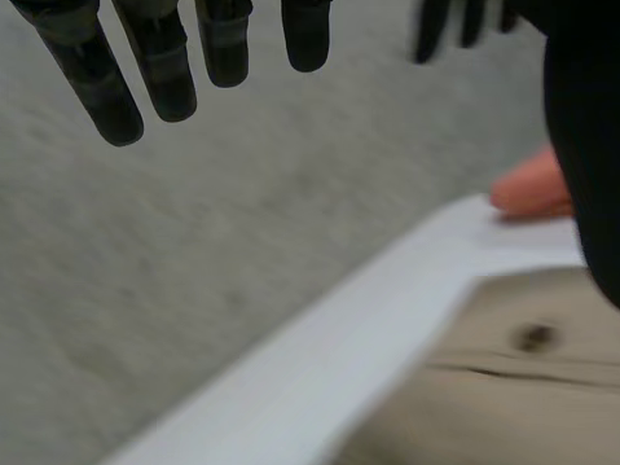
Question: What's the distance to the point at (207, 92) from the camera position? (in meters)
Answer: 0.695 meters

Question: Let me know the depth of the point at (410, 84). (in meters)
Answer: 0.906 meters

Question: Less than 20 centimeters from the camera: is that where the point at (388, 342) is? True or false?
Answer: False

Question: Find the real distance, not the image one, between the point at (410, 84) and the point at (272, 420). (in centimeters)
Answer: 66.9 centimeters

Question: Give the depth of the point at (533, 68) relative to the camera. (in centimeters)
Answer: 111.9 centimeters

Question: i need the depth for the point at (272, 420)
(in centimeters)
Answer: 43.2 centimeters

